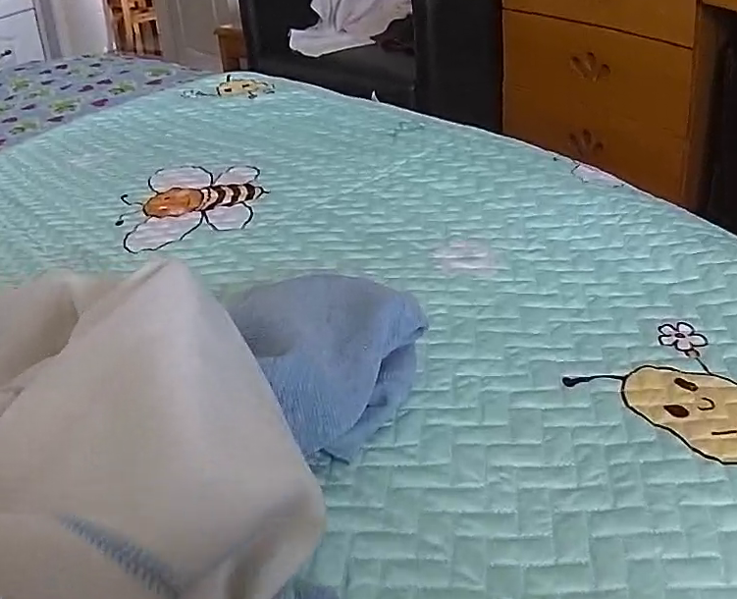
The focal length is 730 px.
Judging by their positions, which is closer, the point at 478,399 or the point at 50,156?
the point at 478,399

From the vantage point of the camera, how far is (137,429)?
0.618 feet

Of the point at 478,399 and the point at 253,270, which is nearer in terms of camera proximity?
the point at 478,399

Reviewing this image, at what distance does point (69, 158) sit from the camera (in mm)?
780

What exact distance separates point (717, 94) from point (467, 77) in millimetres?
471

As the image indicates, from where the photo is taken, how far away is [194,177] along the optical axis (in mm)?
675

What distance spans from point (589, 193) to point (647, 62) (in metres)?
0.70

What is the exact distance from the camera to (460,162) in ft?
2.10

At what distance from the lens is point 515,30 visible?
130.2 cm

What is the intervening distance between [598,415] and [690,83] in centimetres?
92.3

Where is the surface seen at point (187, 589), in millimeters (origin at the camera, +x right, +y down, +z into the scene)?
(-42, 67, 158)

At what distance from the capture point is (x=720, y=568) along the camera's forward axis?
0.875 ft

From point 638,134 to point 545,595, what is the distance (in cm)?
108.5

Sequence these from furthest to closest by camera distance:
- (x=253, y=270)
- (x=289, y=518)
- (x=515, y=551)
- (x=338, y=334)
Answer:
1. (x=253, y=270)
2. (x=338, y=334)
3. (x=515, y=551)
4. (x=289, y=518)

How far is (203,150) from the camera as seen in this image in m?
0.74

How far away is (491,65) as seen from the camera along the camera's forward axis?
1363mm

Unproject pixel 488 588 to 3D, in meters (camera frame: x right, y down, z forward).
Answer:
(0.049, 0.111, 0.269)
